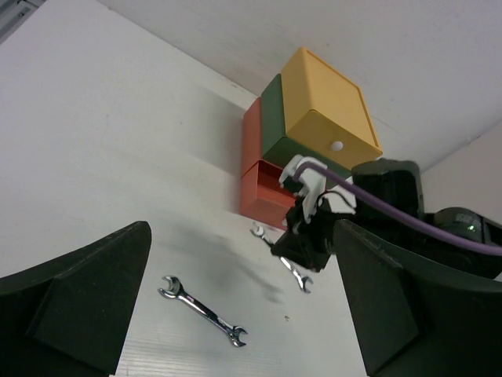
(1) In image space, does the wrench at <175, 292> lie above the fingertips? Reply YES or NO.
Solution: NO
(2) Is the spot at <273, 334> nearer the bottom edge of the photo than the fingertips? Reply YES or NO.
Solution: YES
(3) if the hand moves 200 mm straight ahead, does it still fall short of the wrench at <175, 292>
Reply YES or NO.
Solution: NO
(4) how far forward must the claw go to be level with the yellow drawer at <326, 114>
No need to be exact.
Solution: 34 cm
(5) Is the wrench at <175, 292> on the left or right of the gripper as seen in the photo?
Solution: left
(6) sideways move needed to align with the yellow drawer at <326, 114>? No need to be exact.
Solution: right by 13 cm
